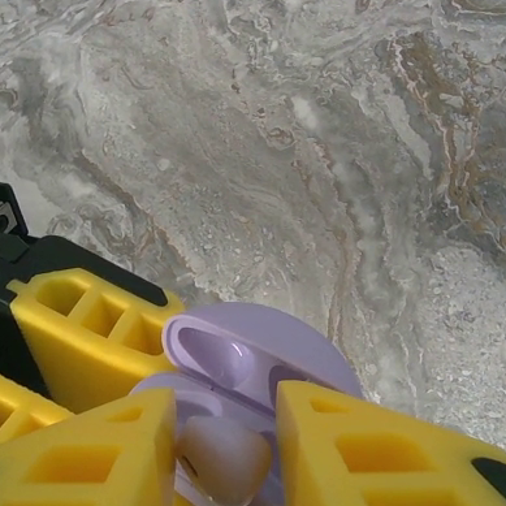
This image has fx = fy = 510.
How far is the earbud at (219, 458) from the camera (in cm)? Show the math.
Physical size ≈ 1.4 cm
Edge pixels: (202, 492), (239, 423)
Size in pixels = √((239 - 202)² + (492 - 423)²) = 78 px
Distance from the camera = focal length · physical size / size in pixels = 510 · 1.4 / 78 = 9.2 cm
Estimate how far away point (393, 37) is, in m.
0.362
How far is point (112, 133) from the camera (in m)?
0.431
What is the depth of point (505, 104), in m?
0.313
